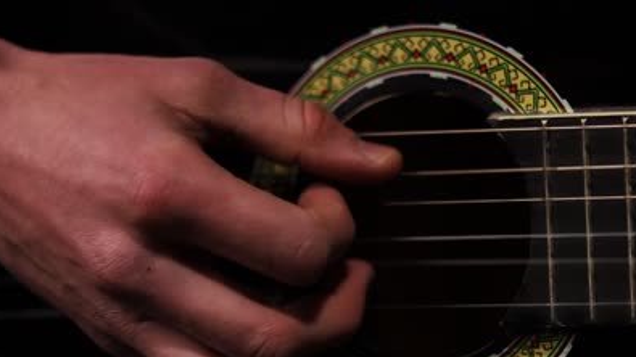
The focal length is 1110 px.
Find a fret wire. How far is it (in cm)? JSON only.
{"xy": [588, 217], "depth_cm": 32.7}
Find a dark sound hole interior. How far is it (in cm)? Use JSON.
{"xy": [440, 264], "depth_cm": 34.4}
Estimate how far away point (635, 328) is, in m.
0.330
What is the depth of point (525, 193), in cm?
33.2
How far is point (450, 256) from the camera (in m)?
0.345
